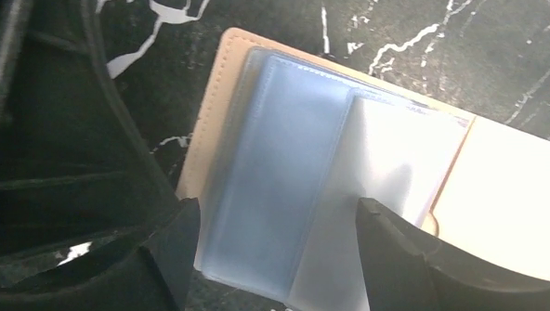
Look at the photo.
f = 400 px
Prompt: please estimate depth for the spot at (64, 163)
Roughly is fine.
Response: roughly 0.12 meters

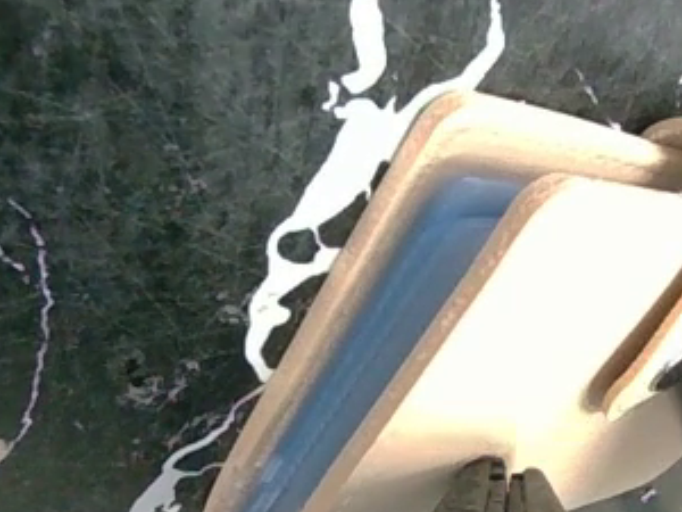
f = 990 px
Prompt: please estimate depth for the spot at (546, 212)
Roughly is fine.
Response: roughly 0.10 meters

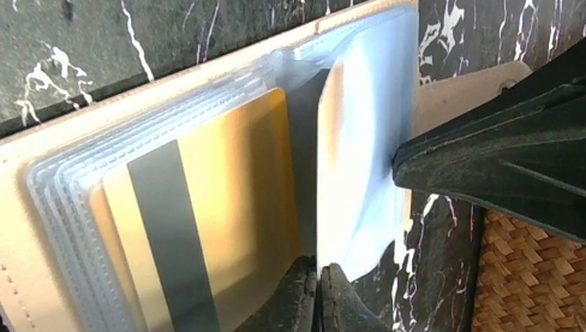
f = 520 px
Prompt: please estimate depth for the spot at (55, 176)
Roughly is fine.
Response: roughly 0.10 meters

